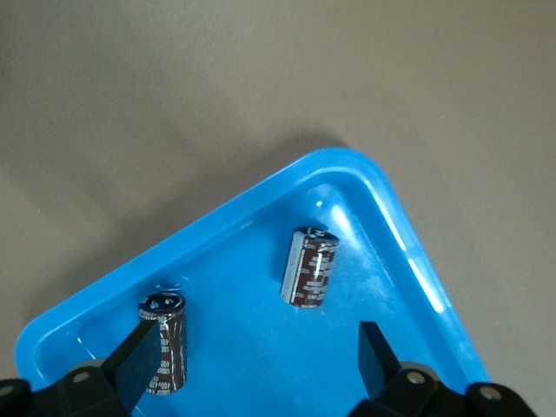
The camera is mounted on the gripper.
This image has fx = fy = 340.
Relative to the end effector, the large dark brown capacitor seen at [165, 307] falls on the left.
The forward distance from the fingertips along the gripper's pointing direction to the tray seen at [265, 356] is 8.0 cm.
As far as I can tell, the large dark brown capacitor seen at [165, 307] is 21.3 cm from the camera.
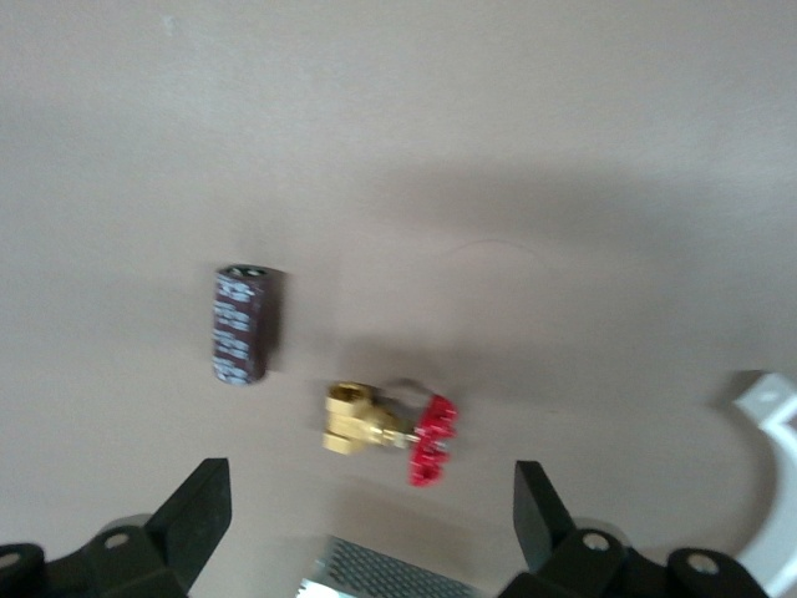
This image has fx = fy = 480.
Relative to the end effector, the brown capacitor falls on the left.
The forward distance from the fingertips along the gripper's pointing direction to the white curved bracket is 9.5 cm.
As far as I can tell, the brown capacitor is 24.8 cm from the camera.
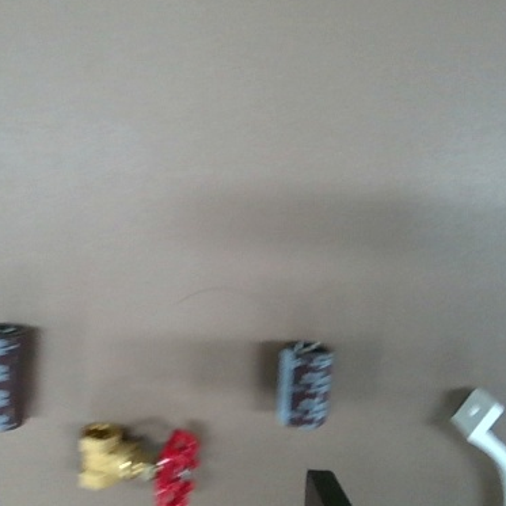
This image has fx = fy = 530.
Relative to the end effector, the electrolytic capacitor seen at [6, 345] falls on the left.
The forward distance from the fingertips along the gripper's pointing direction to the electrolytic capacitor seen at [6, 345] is 14.8 cm.
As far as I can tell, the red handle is 30.7 cm from the camera.
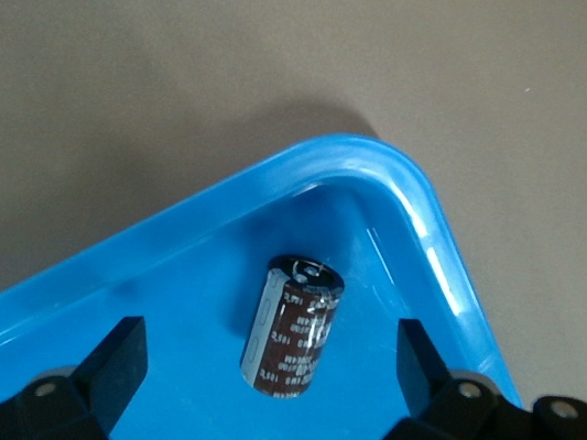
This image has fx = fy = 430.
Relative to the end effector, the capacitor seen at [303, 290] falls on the right.
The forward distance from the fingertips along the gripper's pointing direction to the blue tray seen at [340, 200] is 0.8 cm.
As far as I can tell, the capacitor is 14.6 cm from the camera.
